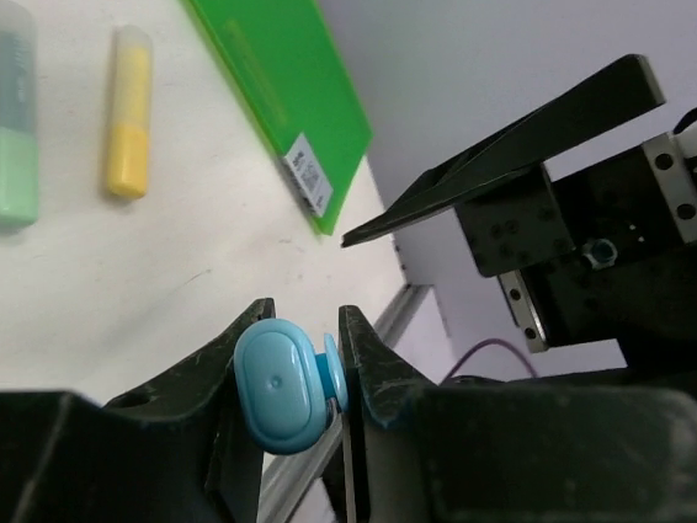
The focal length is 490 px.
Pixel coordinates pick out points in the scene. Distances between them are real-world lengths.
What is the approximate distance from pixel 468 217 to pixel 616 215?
63mm

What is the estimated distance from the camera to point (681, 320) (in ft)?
0.632

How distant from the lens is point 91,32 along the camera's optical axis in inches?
10.93

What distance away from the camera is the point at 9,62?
0.235 meters

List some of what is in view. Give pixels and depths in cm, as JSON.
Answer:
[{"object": "yellow highlighter", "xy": [128, 132], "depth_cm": 28.2}, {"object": "green highlighter", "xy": [5, 132], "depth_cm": 22.9}, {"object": "blue highlighter", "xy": [287, 384], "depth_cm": 8.4}]

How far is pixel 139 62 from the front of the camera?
0.991 ft

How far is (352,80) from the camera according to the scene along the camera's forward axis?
2.229ft

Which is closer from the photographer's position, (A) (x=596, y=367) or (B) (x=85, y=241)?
(B) (x=85, y=241)

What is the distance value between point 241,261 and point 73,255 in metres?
0.128

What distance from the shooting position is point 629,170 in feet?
0.654

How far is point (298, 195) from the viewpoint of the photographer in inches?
17.03

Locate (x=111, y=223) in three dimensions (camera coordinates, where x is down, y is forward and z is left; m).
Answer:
(-0.022, 0.272, 0.137)

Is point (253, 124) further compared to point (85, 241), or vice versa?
point (253, 124)

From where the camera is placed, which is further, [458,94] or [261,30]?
[458,94]

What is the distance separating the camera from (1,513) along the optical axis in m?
0.031

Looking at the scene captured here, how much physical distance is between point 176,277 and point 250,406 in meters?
0.242

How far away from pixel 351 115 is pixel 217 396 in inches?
19.24

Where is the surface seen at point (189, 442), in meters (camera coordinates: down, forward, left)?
(0.023, 0.061, 0.021)
